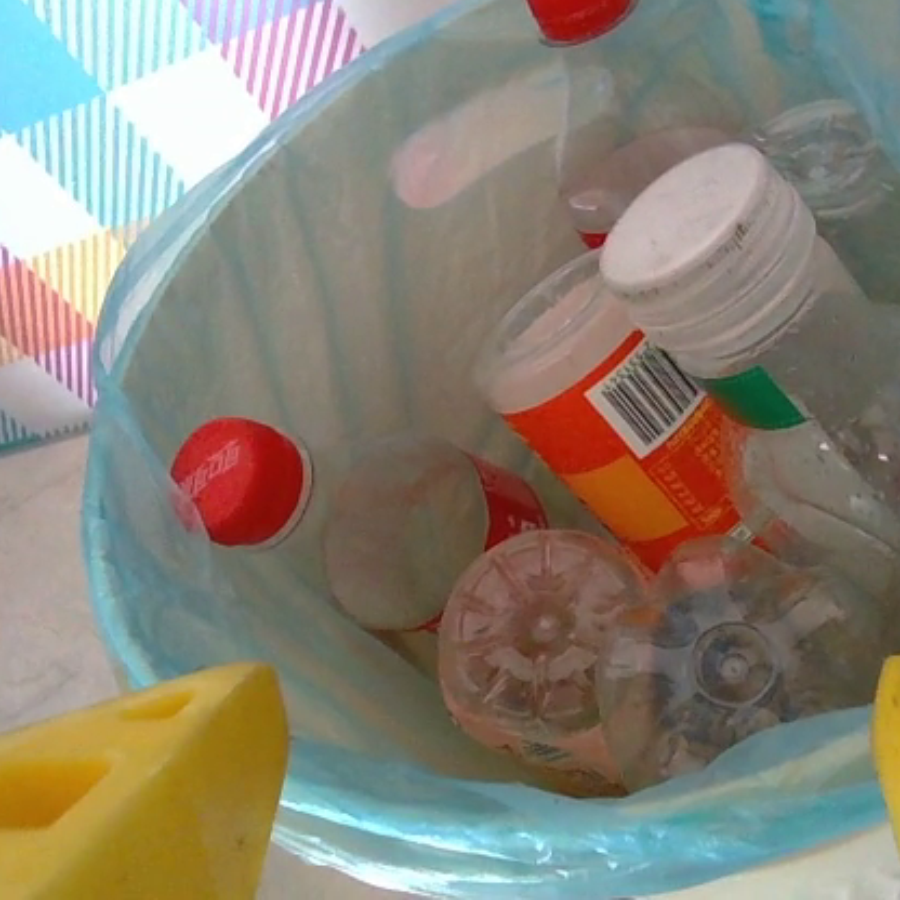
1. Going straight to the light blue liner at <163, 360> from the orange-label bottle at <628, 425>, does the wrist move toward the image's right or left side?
left
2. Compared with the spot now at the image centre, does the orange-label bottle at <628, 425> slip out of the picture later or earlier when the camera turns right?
later
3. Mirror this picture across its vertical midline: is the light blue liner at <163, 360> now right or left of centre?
right
